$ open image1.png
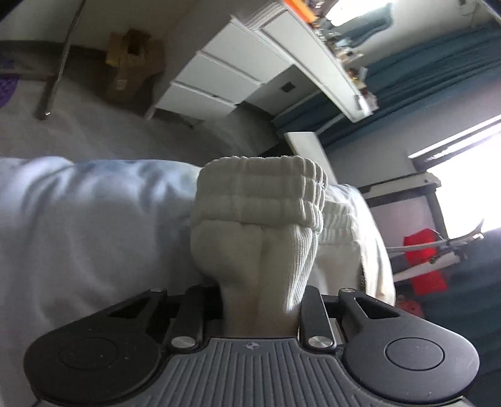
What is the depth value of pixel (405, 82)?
Roughly 1.395 m from the viewpoint.

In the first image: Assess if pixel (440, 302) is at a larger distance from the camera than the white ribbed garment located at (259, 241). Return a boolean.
True

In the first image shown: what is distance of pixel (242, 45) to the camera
0.687 m, roughly.

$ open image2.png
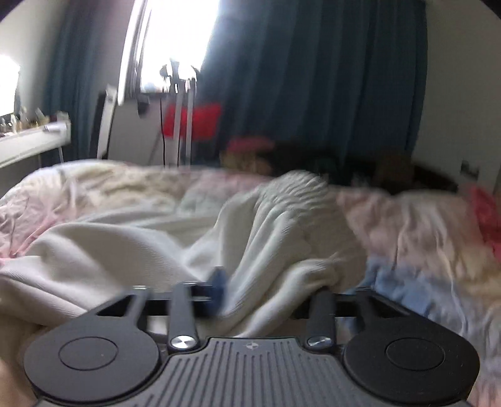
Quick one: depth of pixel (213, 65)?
1.391 m, roughly.

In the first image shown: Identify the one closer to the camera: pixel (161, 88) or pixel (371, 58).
pixel (161, 88)

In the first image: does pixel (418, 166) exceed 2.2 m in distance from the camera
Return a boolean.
False

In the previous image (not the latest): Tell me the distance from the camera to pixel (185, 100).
Around 0.896 m.

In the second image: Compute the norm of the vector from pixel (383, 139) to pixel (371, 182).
My estimate is 0.511 m.

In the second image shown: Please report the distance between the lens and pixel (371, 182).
Pixel (371, 182) sits about 1.394 m away.

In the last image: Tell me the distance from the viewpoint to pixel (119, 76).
Roughly 1.448 m from the viewpoint.

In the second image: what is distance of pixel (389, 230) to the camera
Pixel (389, 230) sits about 0.505 m away.

